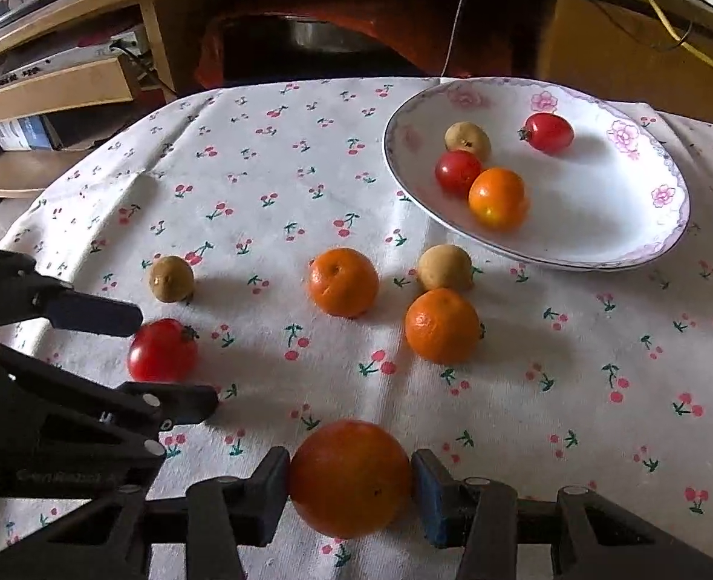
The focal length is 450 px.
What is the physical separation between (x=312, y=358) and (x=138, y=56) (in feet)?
1.470

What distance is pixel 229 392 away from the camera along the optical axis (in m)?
0.193

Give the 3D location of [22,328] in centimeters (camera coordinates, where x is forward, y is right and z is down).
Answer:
(23.0, -21.2, 1.6)

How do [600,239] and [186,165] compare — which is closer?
[600,239]

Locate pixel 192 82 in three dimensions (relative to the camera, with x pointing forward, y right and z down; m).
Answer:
(0.465, -0.187, -0.249)

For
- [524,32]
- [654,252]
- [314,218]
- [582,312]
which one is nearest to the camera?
[654,252]

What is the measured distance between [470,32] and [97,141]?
1.891ft

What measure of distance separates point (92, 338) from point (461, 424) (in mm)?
196

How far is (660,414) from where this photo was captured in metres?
0.163

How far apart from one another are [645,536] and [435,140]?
249 mm

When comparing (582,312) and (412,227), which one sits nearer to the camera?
(582,312)

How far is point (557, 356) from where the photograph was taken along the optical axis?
187 millimetres

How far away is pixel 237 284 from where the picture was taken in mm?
230

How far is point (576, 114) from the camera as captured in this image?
270mm

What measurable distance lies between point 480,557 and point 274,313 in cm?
16.9

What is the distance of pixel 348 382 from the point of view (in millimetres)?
190

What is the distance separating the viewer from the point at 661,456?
0.151 meters

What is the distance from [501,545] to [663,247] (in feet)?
0.585

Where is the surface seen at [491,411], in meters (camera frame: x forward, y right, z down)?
(0.174, 0.056, 0.049)

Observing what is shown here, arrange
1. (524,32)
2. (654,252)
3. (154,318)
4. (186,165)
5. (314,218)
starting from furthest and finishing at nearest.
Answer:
(524,32)
(186,165)
(314,218)
(154,318)
(654,252)

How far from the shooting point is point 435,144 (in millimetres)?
267

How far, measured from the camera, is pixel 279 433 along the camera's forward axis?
0.178 metres

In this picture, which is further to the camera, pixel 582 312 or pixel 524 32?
pixel 524 32
